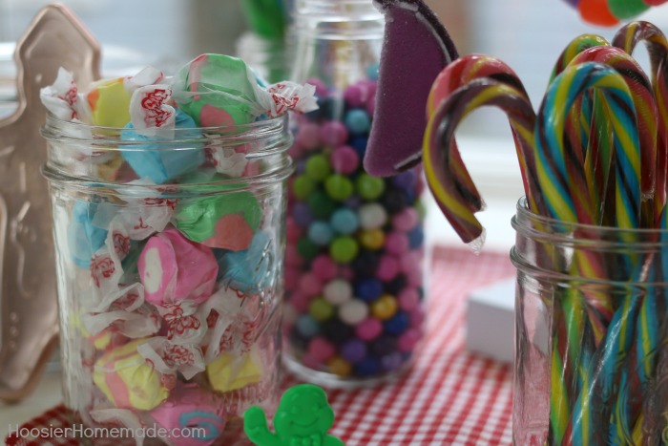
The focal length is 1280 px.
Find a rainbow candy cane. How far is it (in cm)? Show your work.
Position in the image: (455, 81)
Opposite edges: (469, 209), (472, 54)
Size in pixels = sqrt((472 - 469)^2 + (209 - 54)^2) = 155 px
Physical size ≈ 5.1 cm
Depth = focal length * physical size / size in pixels = 1280 * 5.1 / 155 = 42.1 cm
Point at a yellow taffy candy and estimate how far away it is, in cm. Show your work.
Position in the image: (129, 378)
Opposite edges: (102, 356), (159, 403)
Size in pixels = sqrt((159 - 102)^2 + (403 - 356)^2) = 74 px
Physical size ≈ 2.7 cm
Depth = focal length * physical size / size in pixels = 1280 * 2.7 / 74 = 46.7 cm
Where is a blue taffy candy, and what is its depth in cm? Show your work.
Position in the image: (162, 158)
Opposite edges: (124, 158), (202, 148)
Size in pixels = sqrt((202 - 124)^2 + (158 - 148)^2) = 79 px
Physical size ≈ 2.8 cm
Depth = focal length * physical size / size in pixels = 1280 * 2.8 / 79 = 45.4 cm
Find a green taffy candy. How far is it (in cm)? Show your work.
Position in the image: (217, 91)
Opposite edges: (175, 76), (260, 112)
Size in pixels = sqrt((260 - 175)^2 + (112 - 76)^2) = 92 px
Physical size ≈ 3.4 cm
Depth = focal length * physical size / size in pixels = 1280 * 3.4 / 92 = 47.3 cm
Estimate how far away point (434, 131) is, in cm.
41.0
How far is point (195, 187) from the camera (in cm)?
46.1
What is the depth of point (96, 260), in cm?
46.8
